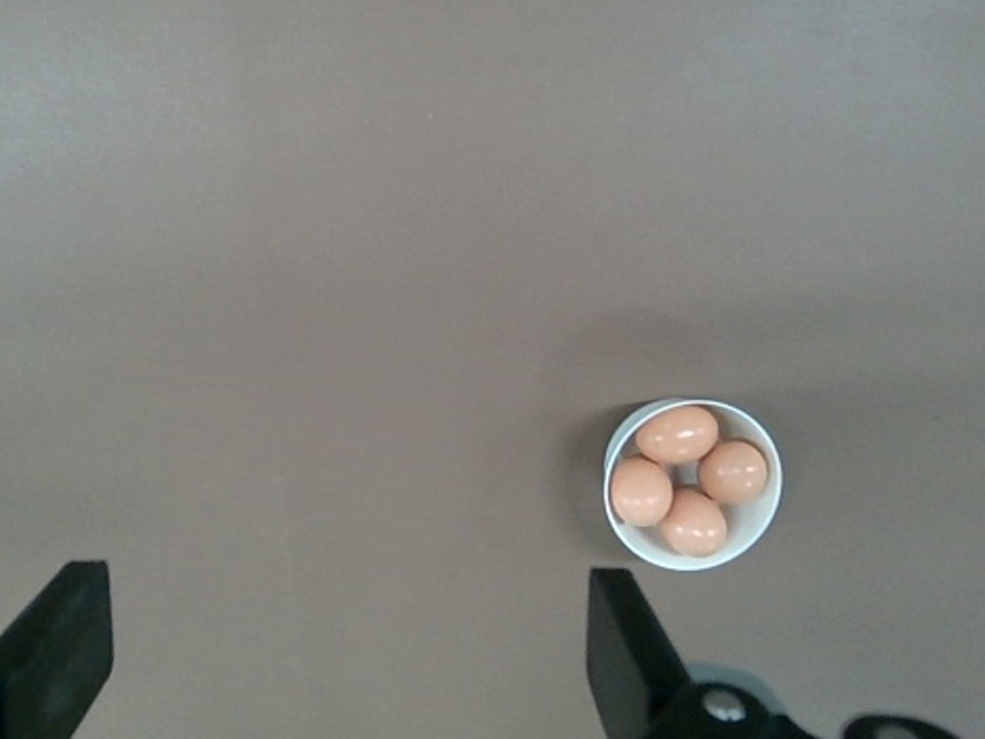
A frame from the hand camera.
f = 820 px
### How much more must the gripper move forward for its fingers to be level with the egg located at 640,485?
The egg located at 640,485: 14 inches.

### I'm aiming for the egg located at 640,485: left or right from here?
Right, as far as I can tell.

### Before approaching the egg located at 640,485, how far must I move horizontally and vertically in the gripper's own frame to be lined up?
Move 6 inches right and 4 inches down.

